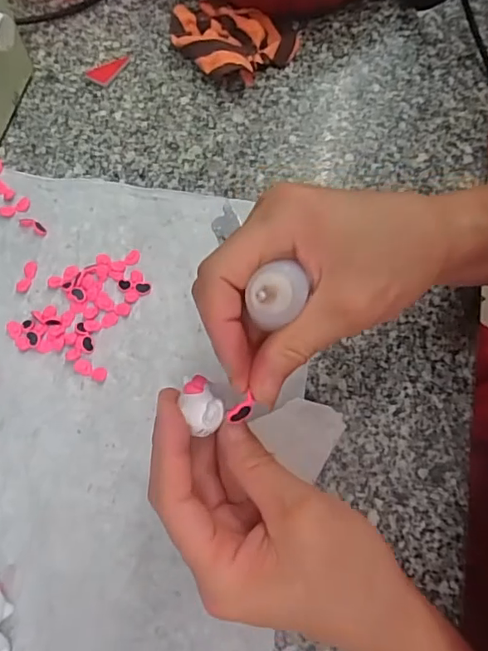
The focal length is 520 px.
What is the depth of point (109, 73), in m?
0.454
